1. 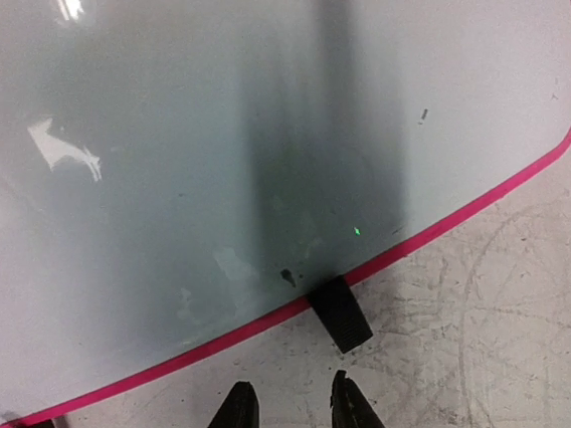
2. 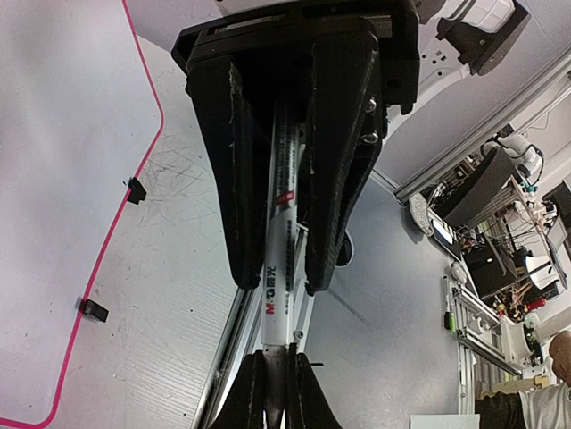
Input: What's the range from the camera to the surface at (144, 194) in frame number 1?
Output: 112 mm.
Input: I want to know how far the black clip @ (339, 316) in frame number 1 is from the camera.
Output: 128 mm.
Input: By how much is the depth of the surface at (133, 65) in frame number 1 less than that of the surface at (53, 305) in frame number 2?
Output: 106 mm.
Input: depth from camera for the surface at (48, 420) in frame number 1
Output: 132 mm.
